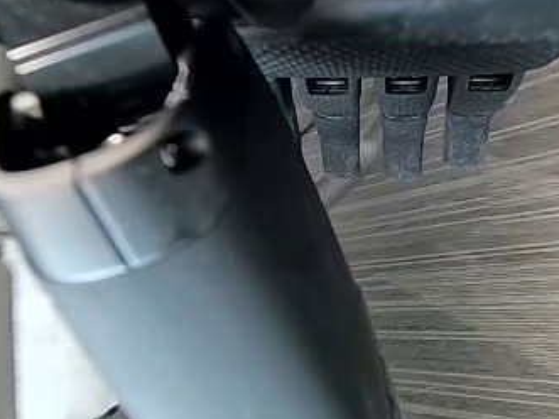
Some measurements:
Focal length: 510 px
The depth of the spot at pixel (531, 347) is 62.2 cm.
From the look of it, the spot at pixel (495, 402) is 65.8 cm from the camera.
A straight line from the spot at pixel (534, 142) to the spot at pixel (510, 24) would be 63.8 cm long.
